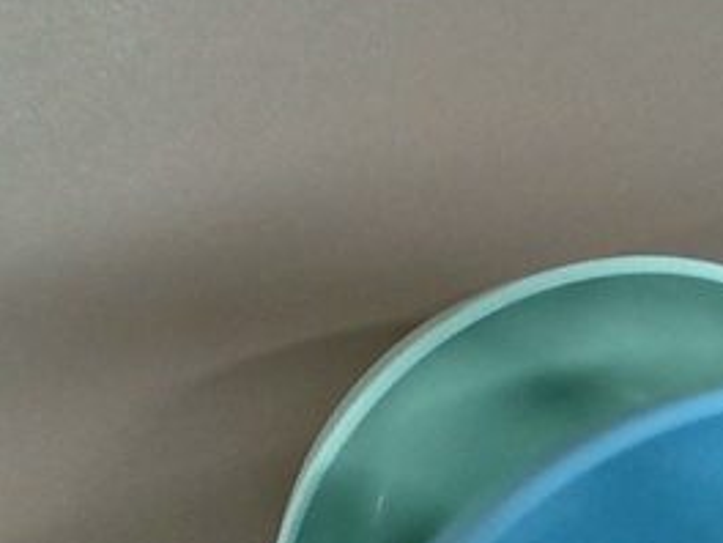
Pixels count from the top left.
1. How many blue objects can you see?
One
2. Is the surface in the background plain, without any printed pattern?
Yes, it's plain
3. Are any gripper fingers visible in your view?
No, none are visible
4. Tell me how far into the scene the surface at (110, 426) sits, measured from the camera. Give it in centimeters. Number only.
22.3
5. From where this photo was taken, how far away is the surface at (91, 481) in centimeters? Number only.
22.4
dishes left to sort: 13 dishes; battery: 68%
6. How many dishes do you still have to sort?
I still have 13 dishes left to sort.
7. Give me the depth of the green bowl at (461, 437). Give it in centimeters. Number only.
21.8
